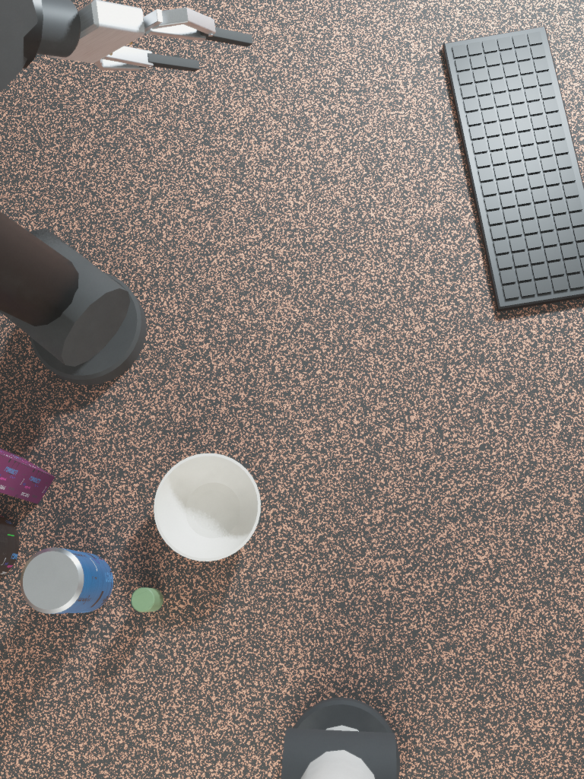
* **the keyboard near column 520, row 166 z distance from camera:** 109.3 centimetres
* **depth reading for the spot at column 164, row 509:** 101.8 centimetres
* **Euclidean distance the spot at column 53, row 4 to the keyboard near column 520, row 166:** 57.9 centimetres
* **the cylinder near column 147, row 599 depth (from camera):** 97.6 centimetres
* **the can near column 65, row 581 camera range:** 91.3 centimetres
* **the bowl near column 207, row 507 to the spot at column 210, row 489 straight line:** 2.0 centimetres
